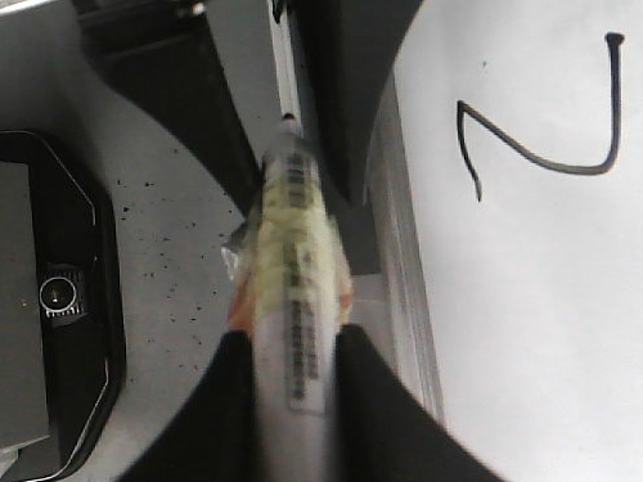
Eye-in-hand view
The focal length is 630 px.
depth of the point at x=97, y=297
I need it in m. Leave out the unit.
0.937
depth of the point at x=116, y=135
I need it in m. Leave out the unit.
1.079
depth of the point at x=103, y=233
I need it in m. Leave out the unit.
0.988
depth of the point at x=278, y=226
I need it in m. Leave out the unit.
0.127
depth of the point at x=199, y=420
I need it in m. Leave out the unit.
0.083
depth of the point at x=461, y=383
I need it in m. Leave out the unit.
0.270
